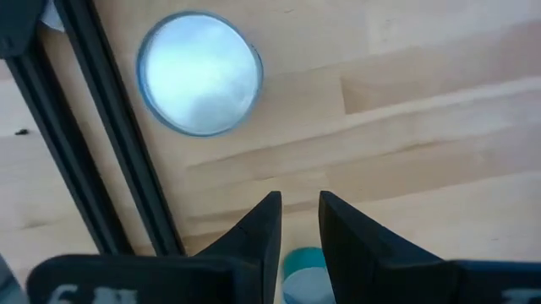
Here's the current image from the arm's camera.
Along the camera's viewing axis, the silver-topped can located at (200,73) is 15.0 cm out.
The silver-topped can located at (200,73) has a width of 6.8 cm.
